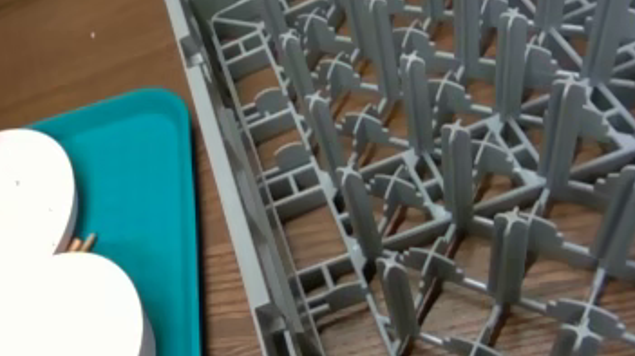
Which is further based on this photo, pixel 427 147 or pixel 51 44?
pixel 51 44

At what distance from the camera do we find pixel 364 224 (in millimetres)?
316

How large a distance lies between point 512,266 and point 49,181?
1.112ft

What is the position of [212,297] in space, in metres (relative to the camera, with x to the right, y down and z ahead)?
(-0.067, 0.076, 0.368)

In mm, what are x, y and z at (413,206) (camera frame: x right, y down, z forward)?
(55, 18, 364)

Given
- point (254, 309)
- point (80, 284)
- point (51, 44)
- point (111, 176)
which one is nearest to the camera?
point (254, 309)

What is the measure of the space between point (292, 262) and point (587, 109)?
18.7 centimetres

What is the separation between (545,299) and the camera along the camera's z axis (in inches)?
12.86

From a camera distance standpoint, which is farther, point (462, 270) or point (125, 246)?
point (125, 246)

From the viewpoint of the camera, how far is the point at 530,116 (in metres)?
0.376

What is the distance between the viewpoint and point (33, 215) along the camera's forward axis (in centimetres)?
43.1

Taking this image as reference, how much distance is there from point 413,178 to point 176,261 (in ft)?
0.531

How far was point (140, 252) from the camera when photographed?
397 millimetres

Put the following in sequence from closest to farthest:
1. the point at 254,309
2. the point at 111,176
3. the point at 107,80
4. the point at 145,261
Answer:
the point at 254,309 < the point at 145,261 < the point at 111,176 < the point at 107,80

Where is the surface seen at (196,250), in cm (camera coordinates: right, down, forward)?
(-7.9, 4.7, 37.6)

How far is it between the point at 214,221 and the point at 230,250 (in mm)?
28

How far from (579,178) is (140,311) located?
25.5 cm

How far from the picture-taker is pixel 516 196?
347 millimetres

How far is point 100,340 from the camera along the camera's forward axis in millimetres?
345

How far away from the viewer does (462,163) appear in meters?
0.303

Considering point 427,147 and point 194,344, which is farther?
point 427,147

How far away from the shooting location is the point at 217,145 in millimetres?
302

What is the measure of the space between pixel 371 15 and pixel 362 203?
115 mm
